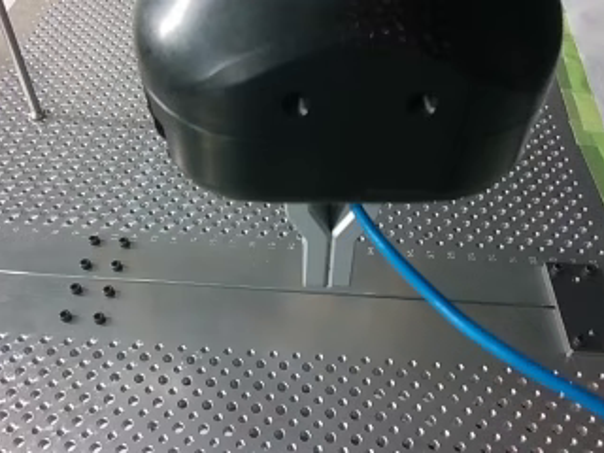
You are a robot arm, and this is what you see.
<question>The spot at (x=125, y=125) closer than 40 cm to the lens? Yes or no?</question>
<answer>No.</answer>
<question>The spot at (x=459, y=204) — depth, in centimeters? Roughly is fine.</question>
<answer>63 cm.</answer>
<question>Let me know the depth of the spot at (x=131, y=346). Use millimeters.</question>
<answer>492 mm.</answer>
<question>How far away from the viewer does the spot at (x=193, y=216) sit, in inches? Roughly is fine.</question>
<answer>24 in.</answer>
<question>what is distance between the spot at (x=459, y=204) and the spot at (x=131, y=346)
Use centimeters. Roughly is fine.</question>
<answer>37 cm.</answer>
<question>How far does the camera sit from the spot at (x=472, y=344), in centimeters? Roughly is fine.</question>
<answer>51 cm.</answer>
